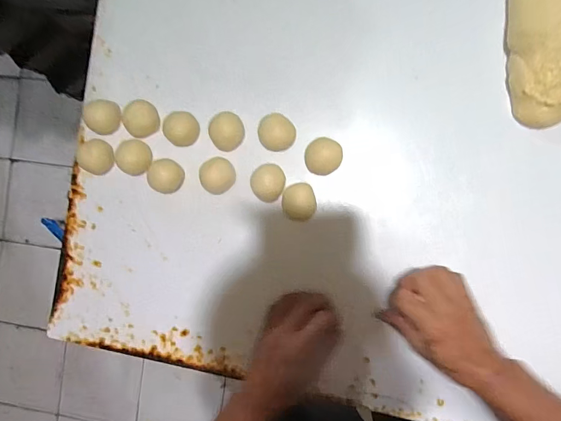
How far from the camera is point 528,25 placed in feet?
1.36

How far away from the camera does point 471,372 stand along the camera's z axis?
1.338 ft

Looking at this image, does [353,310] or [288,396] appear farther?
[353,310]

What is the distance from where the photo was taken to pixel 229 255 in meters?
0.50

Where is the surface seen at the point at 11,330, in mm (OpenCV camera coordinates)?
(-976, 435, 1364)

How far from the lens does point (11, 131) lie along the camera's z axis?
1326mm

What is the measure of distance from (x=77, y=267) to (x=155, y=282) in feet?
0.36

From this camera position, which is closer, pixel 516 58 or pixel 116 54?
pixel 516 58

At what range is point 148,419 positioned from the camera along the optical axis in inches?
52.31

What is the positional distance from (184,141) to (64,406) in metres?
1.36

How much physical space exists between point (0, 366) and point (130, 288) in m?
1.28

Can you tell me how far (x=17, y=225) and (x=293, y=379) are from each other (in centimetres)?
134.1

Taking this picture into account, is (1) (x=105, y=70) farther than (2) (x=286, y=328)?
Yes

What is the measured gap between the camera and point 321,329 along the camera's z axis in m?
0.45

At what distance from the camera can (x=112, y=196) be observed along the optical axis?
1.646 feet

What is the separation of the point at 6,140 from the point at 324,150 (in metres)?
1.35

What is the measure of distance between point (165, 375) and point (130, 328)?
935mm

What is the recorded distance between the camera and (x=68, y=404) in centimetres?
136.1

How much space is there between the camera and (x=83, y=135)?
50.1 centimetres

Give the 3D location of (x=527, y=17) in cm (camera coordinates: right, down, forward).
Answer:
(27.2, -21.2, 41.4)

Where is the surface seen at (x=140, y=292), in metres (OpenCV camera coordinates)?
(-0.188, 0.110, 0.507)
